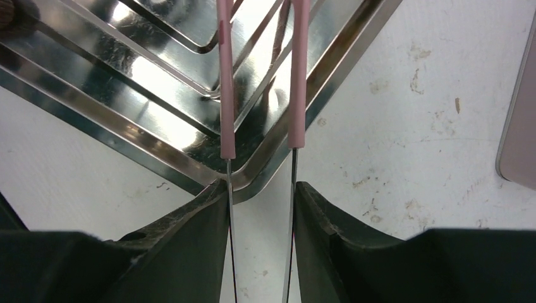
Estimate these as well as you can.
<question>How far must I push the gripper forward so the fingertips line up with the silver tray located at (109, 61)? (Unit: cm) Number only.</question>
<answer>8.1</answer>
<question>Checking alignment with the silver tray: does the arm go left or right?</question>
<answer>left</answer>
